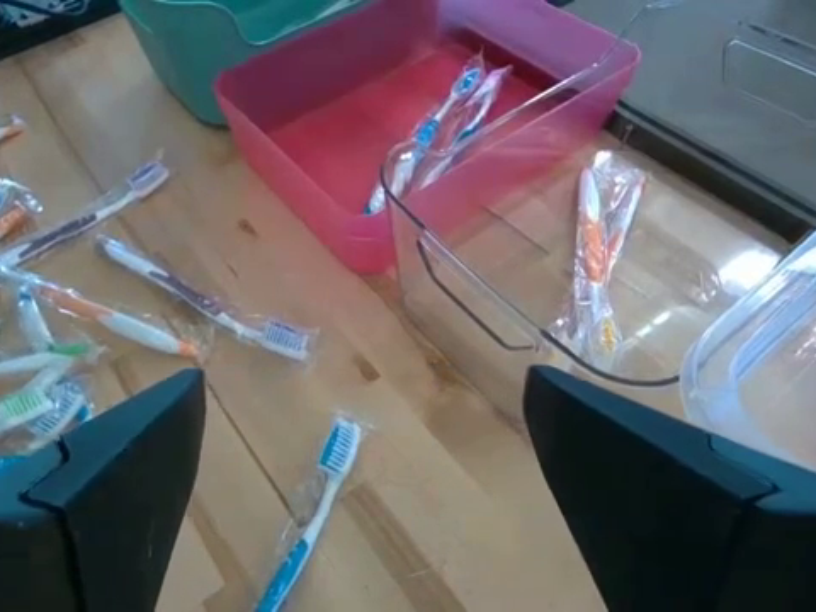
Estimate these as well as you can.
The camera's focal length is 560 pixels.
I'm trying to aim at the blue-bristled toothbrush near column 342, row 442 — tell me the sideways and up/down shift. Answer in inches. Tell me briefly. 0.1 inches left and 4.6 inches down, then it's aligned.
the depth at the blue-bristled toothbrush near column 342, row 442 in inches? Tell me briefly. I'd estimate 11.5 inches.
